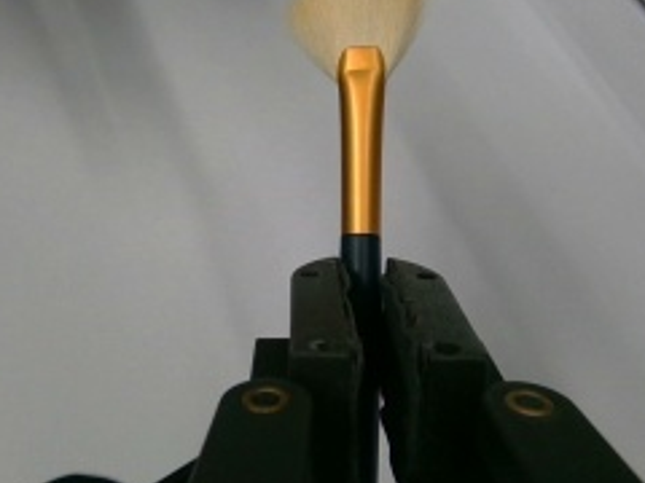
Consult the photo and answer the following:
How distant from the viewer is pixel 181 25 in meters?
0.245

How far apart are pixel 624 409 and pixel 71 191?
20.2cm

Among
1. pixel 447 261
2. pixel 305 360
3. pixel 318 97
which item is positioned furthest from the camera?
pixel 318 97

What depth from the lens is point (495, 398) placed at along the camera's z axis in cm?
6.8

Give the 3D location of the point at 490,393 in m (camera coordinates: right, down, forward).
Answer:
(0.020, 0.018, 0.069)

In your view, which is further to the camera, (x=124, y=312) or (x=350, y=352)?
(x=124, y=312)

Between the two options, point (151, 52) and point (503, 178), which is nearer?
point (503, 178)

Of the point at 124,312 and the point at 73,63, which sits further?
the point at 73,63

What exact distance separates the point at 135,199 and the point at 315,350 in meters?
0.160

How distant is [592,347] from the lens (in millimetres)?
181

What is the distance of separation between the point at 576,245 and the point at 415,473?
14.4cm

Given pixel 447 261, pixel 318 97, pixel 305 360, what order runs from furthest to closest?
pixel 318 97 > pixel 447 261 > pixel 305 360

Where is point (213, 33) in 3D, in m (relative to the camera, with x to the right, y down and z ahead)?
(-0.045, -0.086, 0.242)

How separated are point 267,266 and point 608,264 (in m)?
0.112

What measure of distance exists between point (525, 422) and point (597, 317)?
137 millimetres

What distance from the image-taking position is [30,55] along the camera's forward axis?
245mm

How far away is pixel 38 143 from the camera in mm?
227

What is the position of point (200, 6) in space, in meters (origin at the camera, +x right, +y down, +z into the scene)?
(-0.052, -0.099, 0.249)

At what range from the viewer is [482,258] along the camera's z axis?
195 mm

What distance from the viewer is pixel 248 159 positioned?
21.7cm

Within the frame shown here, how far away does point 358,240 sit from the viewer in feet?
0.297

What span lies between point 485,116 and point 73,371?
170mm

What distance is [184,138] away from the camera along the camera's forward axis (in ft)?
0.733
